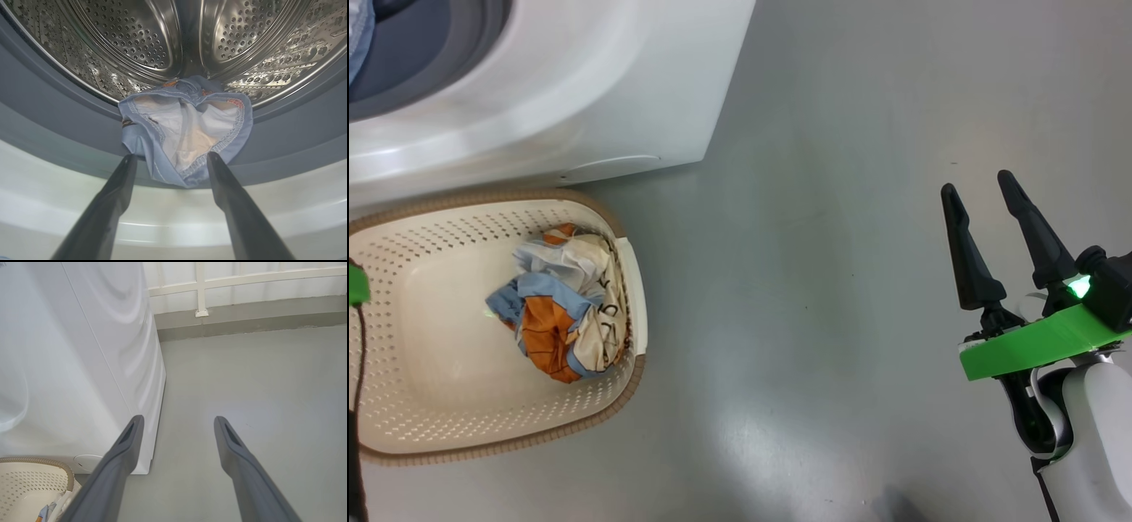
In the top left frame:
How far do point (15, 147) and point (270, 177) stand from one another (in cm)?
17.0

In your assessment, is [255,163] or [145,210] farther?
[145,210]

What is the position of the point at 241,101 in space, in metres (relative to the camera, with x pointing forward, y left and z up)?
(0.175, -0.068, 0.028)

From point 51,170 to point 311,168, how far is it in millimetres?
183

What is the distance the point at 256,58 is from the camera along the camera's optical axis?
1.247ft

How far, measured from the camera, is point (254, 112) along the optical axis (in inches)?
6.58

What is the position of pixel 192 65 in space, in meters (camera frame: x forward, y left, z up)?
(0.396, -0.042, 0.145)

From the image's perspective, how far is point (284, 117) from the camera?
0.474ft

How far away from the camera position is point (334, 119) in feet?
0.380

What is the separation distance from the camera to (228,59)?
1.264 ft

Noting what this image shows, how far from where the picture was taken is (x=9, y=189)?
13.7 centimetres

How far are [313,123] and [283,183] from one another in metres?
0.052

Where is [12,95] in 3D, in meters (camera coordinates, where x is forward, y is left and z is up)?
(0.099, 0.092, 0.020)

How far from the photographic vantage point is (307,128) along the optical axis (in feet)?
0.409

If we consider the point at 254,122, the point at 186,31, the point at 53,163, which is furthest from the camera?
the point at 186,31

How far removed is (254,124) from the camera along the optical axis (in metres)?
0.156

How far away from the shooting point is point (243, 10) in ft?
1.057

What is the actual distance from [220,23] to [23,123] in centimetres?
35.7

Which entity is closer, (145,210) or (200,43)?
(145,210)

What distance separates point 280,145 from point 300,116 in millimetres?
32

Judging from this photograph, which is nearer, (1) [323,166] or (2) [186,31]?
(1) [323,166]

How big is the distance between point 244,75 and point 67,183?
0.375 m

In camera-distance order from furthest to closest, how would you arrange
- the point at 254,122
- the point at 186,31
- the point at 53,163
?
the point at 186,31, the point at 254,122, the point at 53,163
